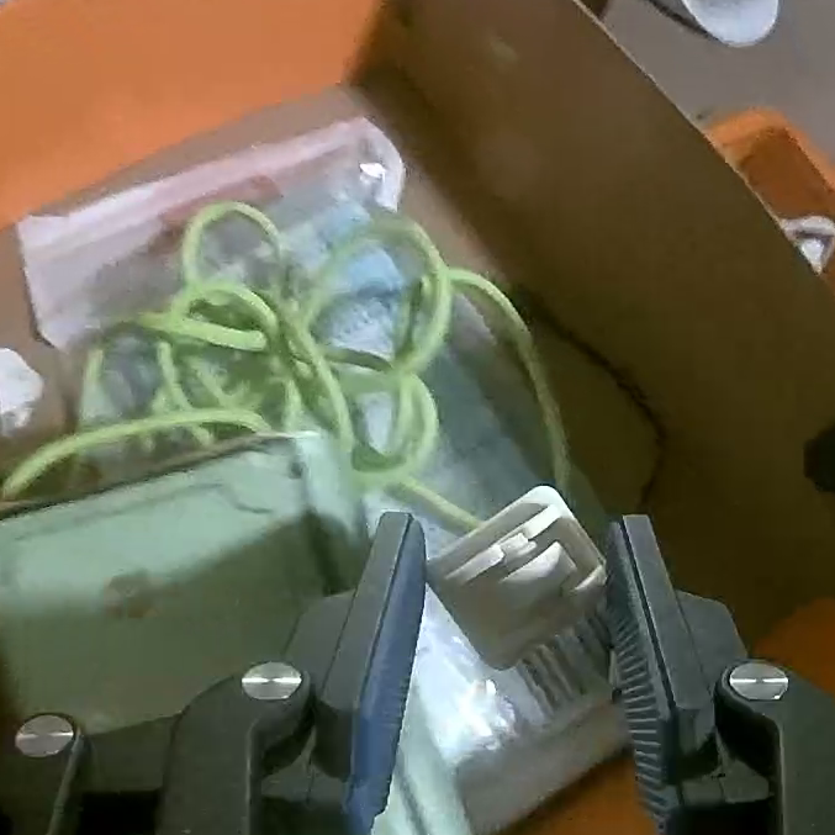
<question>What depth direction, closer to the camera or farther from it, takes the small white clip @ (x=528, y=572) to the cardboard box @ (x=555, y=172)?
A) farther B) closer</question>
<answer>A) farther</answer>
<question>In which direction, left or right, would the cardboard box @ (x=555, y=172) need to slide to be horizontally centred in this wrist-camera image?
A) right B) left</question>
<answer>B) left</answer>
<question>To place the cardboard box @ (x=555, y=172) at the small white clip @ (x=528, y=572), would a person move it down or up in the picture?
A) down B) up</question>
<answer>A) down</answer>
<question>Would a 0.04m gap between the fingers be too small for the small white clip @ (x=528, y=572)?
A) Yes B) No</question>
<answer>B) No</answer>
